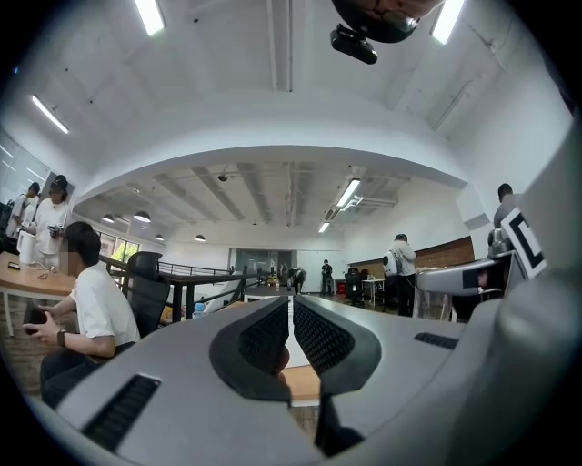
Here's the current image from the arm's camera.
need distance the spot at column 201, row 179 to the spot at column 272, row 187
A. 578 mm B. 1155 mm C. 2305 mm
C
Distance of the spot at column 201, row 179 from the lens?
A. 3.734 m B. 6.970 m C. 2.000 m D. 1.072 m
A
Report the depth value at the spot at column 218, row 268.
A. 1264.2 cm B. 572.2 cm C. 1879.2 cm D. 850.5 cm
B
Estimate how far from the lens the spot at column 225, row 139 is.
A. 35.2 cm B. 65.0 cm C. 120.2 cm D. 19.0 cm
C
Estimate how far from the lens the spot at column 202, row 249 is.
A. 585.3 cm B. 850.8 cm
A
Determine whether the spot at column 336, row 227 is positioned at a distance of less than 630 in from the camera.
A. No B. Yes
B
